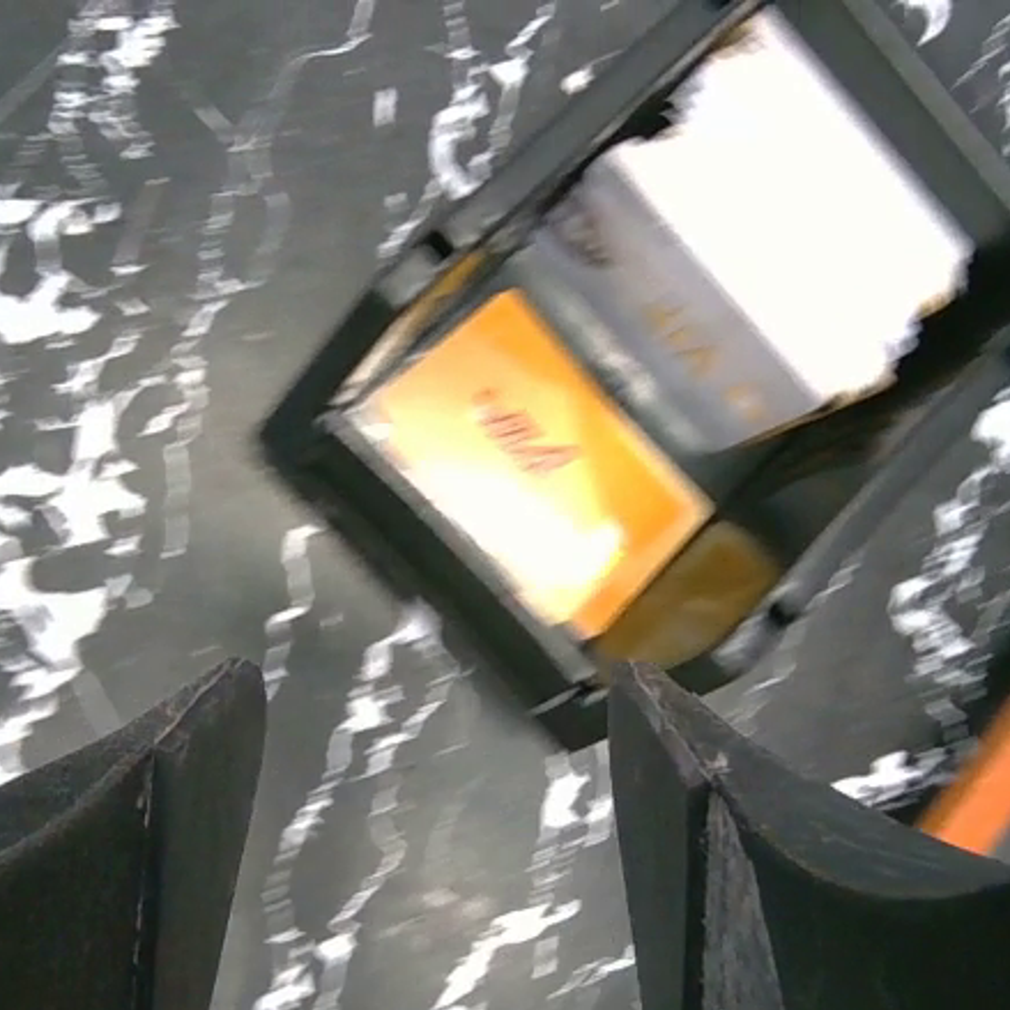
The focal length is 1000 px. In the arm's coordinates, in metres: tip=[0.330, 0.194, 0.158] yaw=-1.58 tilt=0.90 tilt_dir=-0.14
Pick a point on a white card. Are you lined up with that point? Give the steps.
White card: at (794, 231)
Spot straight below the gripper: (369, 633)
Gap right in the image ≈ 0.105 m
Gap up in the image ≈ 0.103 m
Image right, in the arm's axes = (cos(yaw), sin(yaw)) = (cos(-1.58), sin(-1.58)) = (-0.009, -1.000)
Image up, in the arm's axes = (-sin(yaw), cos(yaw)) = (1.000, -0.009)
Move = gap right × image right + gap up × image up = 0.105 × (-0.009, -1.000) + 0.103 × (1.000, -0.009) = (0.102, -0.106) m
Goal = tip + move = (0.330, 0.194) + (0.102, -0.106) = (0.432, 0.088) m
Length of the move = √(0.102² + (-0.106)²) = 0.147 m
Lined up (within 0.02 m)? 0.147 ≥ 0.02, so no
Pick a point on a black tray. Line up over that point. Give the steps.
Black tray: at (311, 438)
Spot straight below the gripper: (369, 633)
Gap right in the image ≈ -0.016 m
Gap up in the image ≈ 0.052 m
Image right, in the arm's axes = (cos(yaw), sin(yaw)) = (cos(-1.58), sin(-1.58)) = (-0.009, -1.000)
Image up, in the arm's axes = (-sin(yaw), cos(yaw)) = (1.000, -0.009)
Move = gap right × image right + gap up × image up = -0.016 × (-0.009, -1.000) + 0.052 × (1.000, -0.009) = (0.052, 0.016) m
Goal = tip + move = (0.330, 0.194) + (0.052, 0.016) = (0.382, 0.210) m
Length of the move = √(0.052² + 0.016²) = 0.054 m
Lined up to begin with (within 0.02 m)? 0.054 ≥ 0.02, so no
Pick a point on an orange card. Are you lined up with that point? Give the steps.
Orange card: at (518, 447)
Spot straight below the gripper: (369, 633)
Gap right in the image ≈ 0.044 m
Gap up in the image ≈ 0.053 m
Image right, in the arm's axes = (cos(yaw), sin(yaw)) = (cos(-1.58), sin(-1.58)) = (-0.009, -1.000)
Image up, in the arm's axes = (-sin(yaw), cos(yaw)) = (1.000, -0.009)
Move = gap right × image right + gap up × image up = 0.044 × (-0.009, -1.000) + 0.053 × (1.000, -0.009) = (0.053, -0.044) m
Goal = tip + move = (0.330, 0.194) + (0.053, -0.044) = (0.383, 0.150) m
Length of the move = √(0.053² + (-0.044)²) = 0.069 m
Lined up (within 0.02 m)? 0.069 ≥ 0.02, so no
